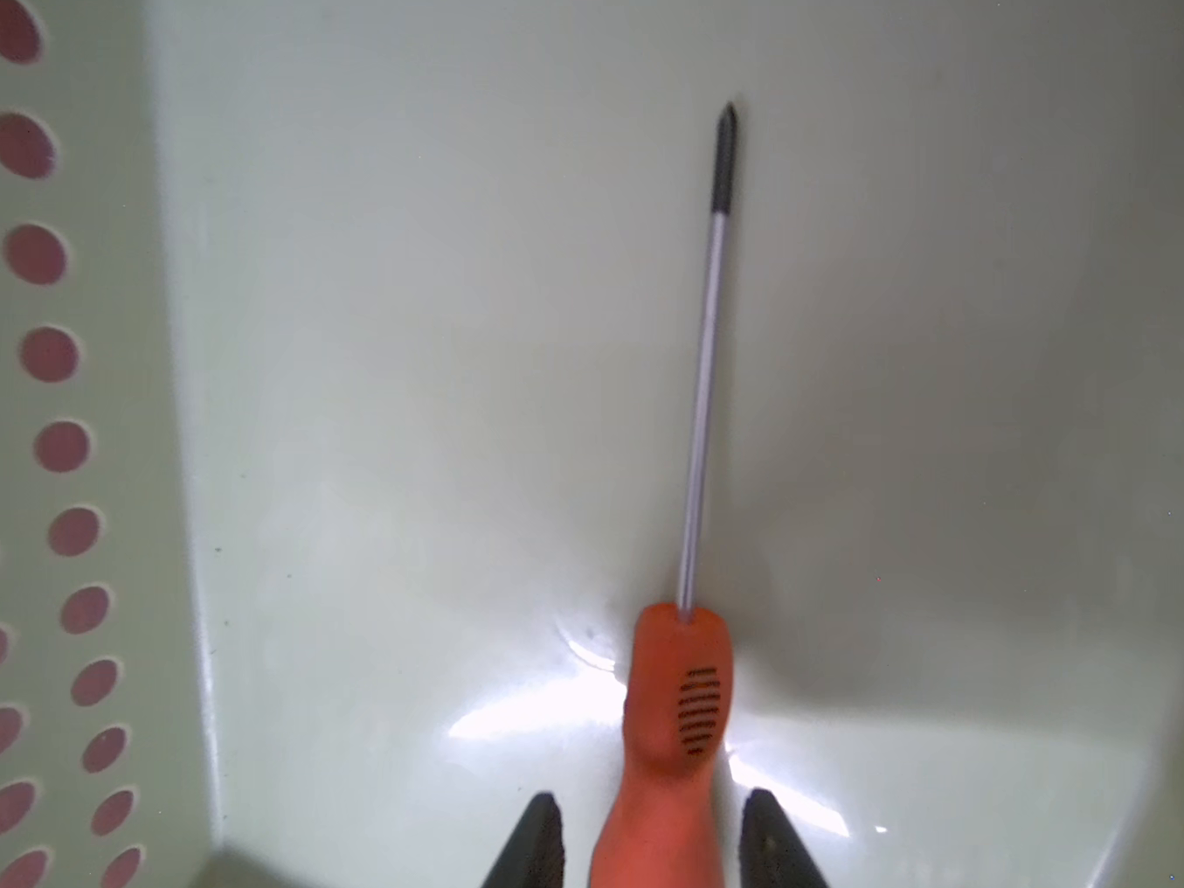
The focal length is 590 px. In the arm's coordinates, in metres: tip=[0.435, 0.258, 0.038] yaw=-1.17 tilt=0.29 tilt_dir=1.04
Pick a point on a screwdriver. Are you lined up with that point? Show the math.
Screwdriver: at (667, 705)
Where the gripper would land: (668, 822)
Error right in the image ~ -0.002 m
Error up in the image ~ 0.017 m
Image right, in the arm's axes = (cos(yaw), sin(yaw)) = (cos(-1.17), sin(-1.17)) = (0.390, -0.921)
Image up, in the arm's axes = (-sin(yaw), cos(yaw)) = (0.921, 0.390)
Move = error right * image right + error up * image up = -0.002 * (0.390, -0.921) + 0.017 * (0.921, 0.390) = (0.015, 0.008) m
Target = tip + move = (0.435, 0.258) + (0.015, 0.008) = (0.450, 0.266) m
Distance to move = sqrt(0.015**2 + 0.008**2) = 0.017 m
Lined up (within 0.02 m)? 0.017 < 0.02, so yes
